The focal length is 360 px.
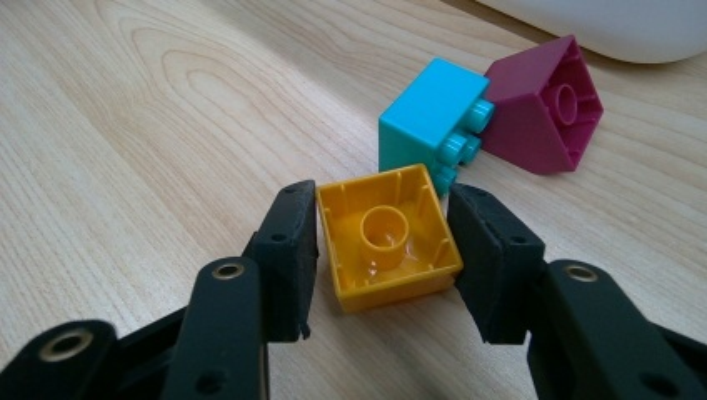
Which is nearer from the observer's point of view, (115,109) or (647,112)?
(647,112)

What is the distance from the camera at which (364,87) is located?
0.153 metres

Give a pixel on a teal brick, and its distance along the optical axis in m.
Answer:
(429, 117), 0.101 m

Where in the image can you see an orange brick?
(387, 239)

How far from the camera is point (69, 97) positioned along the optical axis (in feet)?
0.536

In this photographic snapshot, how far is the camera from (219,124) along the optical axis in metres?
0.148

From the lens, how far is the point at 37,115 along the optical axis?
0.520 ft

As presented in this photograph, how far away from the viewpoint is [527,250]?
0.068m

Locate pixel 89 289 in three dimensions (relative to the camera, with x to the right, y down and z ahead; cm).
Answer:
(-8.5, 2.9, 11.6)

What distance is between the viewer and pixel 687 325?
0.323ft

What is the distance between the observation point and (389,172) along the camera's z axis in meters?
0.083

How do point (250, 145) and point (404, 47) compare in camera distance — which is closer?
point (250, 145)

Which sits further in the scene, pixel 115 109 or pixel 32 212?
pixel 115 109

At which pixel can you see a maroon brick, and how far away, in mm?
(547, 104), 113 mm

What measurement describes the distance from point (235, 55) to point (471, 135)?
11.7 centimetres

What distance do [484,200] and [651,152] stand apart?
0.284ft

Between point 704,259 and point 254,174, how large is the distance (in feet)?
0.479

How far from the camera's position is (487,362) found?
0.097 metres

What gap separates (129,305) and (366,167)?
0.293 feet

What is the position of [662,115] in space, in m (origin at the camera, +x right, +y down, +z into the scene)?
(0.116, -0.031, 0.134)
